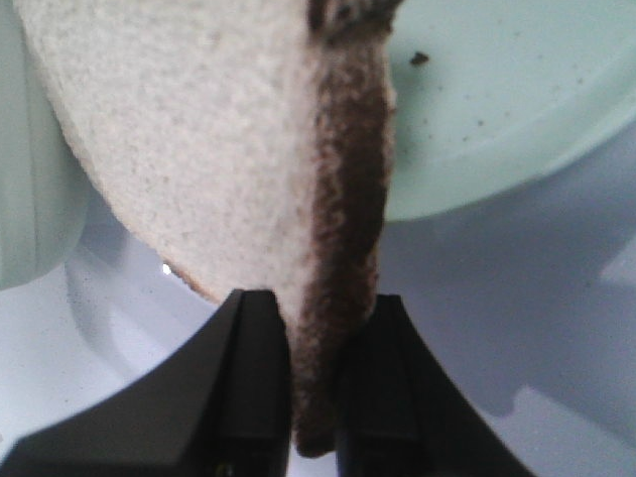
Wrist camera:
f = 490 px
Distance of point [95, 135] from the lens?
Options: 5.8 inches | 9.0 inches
5.8 inches
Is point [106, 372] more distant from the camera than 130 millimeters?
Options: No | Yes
Yes
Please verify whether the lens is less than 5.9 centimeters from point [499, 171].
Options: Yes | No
No
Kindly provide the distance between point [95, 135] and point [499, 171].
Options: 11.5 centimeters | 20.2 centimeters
11.5 centimeters
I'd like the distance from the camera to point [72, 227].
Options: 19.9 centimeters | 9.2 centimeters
19.9 centimeters
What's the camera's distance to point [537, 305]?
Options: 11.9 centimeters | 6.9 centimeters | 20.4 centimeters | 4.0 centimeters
11.9 centimeters
